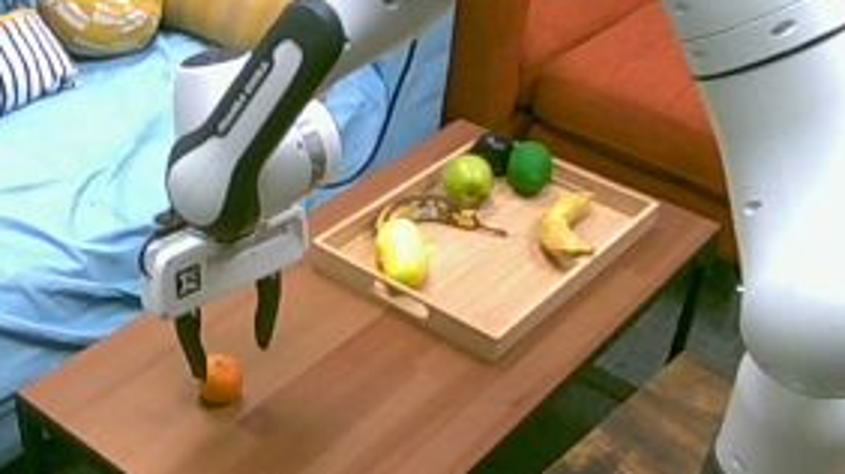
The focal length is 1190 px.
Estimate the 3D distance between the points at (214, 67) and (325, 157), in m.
0.135
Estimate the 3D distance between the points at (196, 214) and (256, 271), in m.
0.221
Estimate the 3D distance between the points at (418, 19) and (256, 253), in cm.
38.1
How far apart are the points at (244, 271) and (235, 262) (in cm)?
1.8
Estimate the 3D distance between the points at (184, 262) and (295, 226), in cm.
14.5
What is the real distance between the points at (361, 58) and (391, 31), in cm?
3.2
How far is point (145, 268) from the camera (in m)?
1.182
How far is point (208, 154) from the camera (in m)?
1.030
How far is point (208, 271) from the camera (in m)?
1.218
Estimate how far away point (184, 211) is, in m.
1.064
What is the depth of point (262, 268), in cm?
126.6
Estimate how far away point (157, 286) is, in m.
1.184
